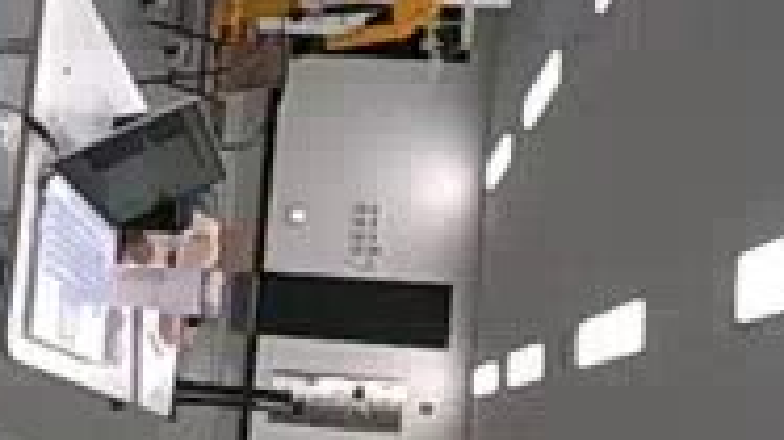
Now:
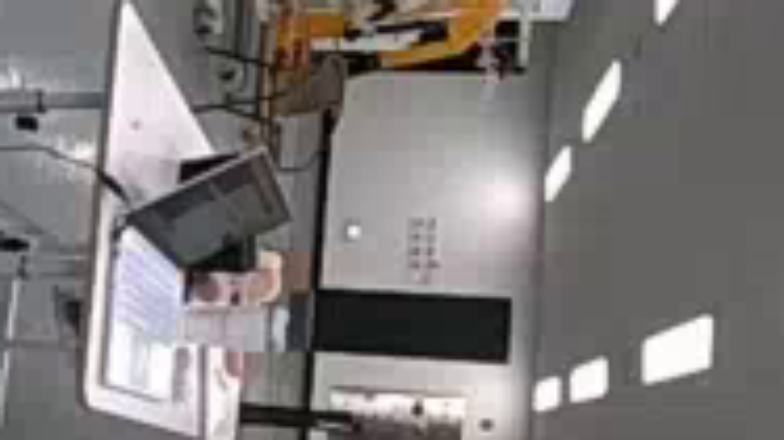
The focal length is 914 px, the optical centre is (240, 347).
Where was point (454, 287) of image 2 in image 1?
[396, 272]
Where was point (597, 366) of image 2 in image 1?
[533, 350]
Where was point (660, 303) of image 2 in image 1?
[595, 288]
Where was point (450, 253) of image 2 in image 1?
[393, 238]
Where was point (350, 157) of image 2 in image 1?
[294, 140]
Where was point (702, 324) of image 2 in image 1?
[634, 308]
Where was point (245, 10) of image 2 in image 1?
out of view
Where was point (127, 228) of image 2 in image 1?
[54, 176]
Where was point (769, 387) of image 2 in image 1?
[697, 369]
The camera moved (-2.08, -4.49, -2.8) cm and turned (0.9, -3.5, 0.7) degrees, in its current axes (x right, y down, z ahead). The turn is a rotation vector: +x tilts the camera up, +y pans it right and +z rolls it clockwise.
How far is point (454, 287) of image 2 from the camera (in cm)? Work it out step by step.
Match in image 1: (396, 272)
Lens distortion: small
Corrected for the turn = (396, 272) rotated by (-0.9, 3.5, -0.7) degrees = (453, 283)
Disparity in y = 283 − 287 = -4 px, too small to triangulate
Depth ≈ 899.4 cm
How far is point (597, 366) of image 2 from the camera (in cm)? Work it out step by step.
Match in image 1: (533, 350)
Lens distortion: small
Corrected for the turn = (533, 350) rotated by (-0.9, 3.5, -0.7) degrees = (596, 361)
Disparity in y = 361 − 366 = -5 px, too small to triangulate
Depth ≈ 726.8 cm
